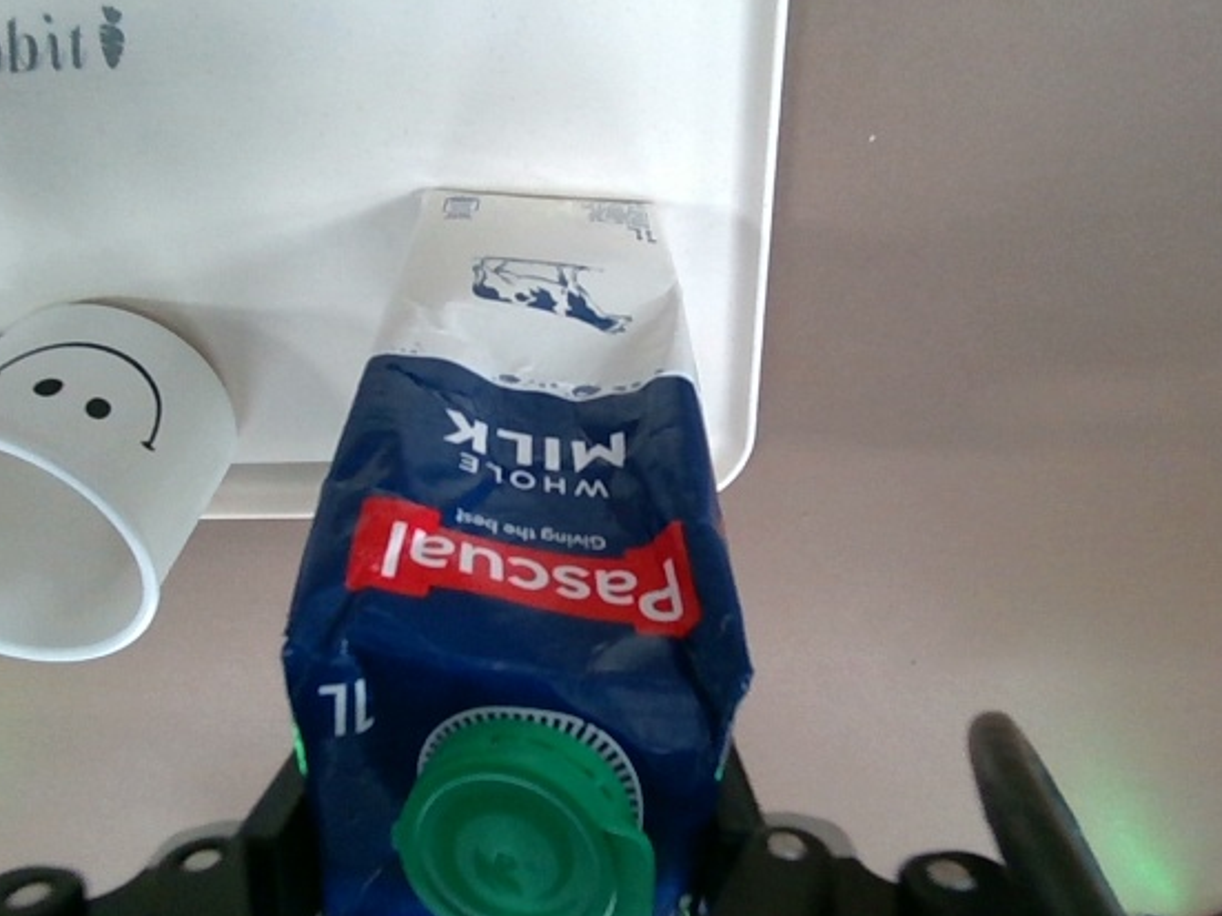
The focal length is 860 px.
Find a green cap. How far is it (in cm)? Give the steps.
Position in the image: (520, 843)
Edges: (393, 837), (646, 837)
Apparent size = 646 - 393 = 253 px
True size ≈ 3.2 cm
Distance from the camera = focal length * true size / apparent size = 860 * 3.2 / 253 = 10.9 cm
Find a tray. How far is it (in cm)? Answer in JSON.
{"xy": [185, 120], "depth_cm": 26.3}
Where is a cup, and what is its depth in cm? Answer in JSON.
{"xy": [32, 500], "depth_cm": 29.5}
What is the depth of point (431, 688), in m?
0.109
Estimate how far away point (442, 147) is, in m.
0.264
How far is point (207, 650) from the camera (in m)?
0.414
